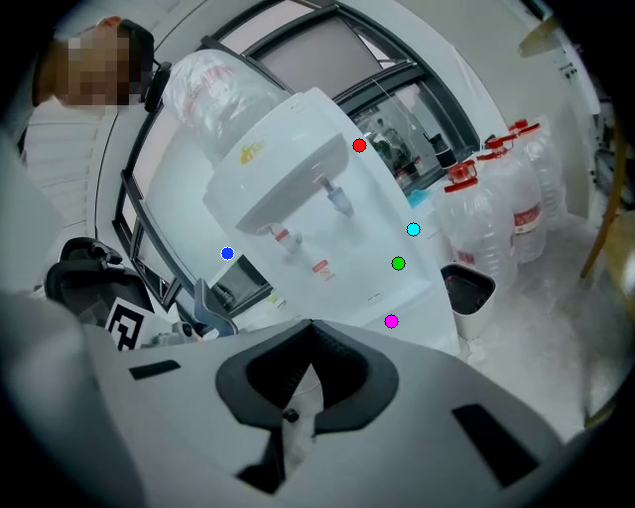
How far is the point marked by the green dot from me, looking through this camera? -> The point marked by the green dot appears at a camera distance of 28.0cm.
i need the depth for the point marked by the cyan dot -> The camera is separated from the point marked by the cyan dot by 23.1cm.
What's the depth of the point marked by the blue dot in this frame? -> The point marked by the blue dot appears at a camera distance of 111.8cm.
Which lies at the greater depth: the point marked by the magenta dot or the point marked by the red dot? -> Comparing the point marked by the magenta dot with the point marked by the red dot, the object at greater depth is the point marked by the magenta dot.
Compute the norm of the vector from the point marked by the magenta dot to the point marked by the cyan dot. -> Straight-line distance, the point marked by the magenta dot to the point marked by the cyan dot: 25.1cm.
